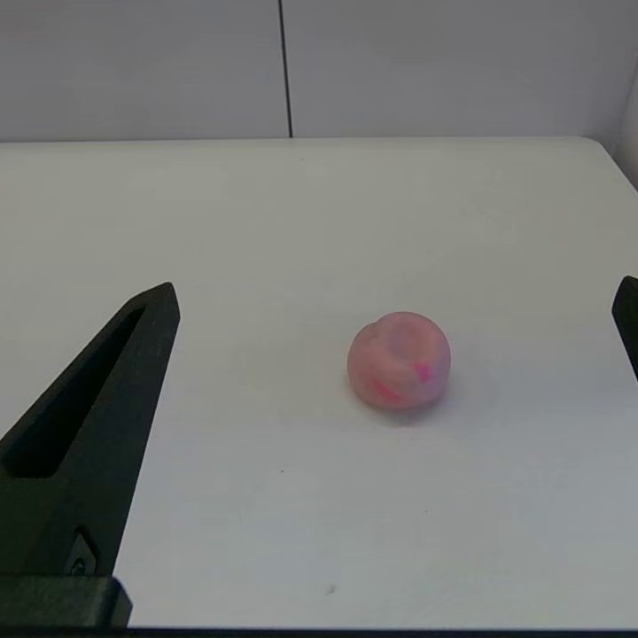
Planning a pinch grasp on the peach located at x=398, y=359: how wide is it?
Maybe 6.3 centimeters.

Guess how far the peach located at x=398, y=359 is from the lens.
Approximately 33.9 centimeters.

